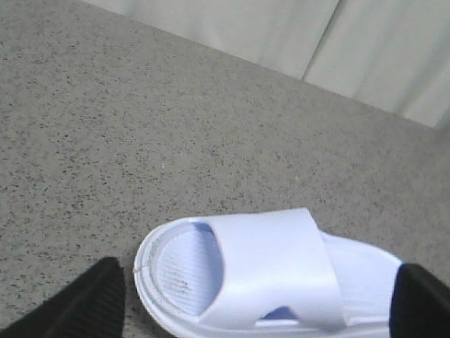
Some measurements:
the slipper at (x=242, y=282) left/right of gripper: Left
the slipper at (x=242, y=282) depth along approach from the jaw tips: 13.7 centimetres
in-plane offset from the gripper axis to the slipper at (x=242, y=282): 1.0 centimetres left; 9.3 centimetres down
